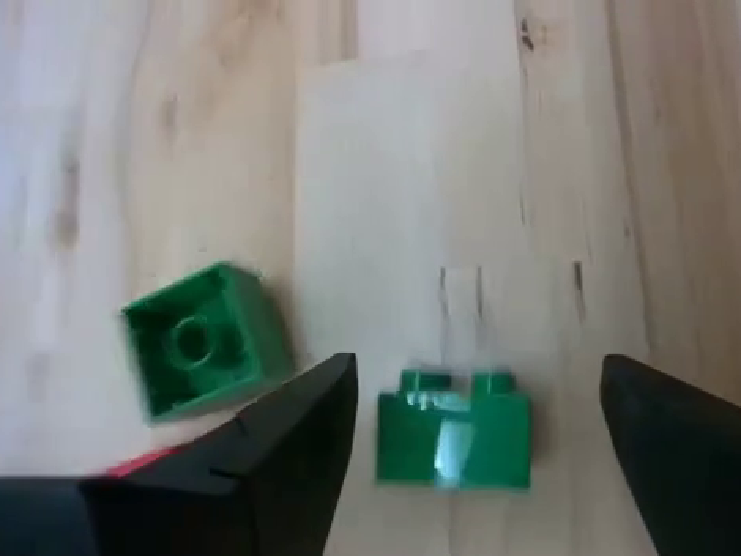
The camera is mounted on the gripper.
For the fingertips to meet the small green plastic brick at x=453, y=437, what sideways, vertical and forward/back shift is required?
left by 0.7 centimeters, then down by 1.2 centimeters, then back by 0.4 centimeters
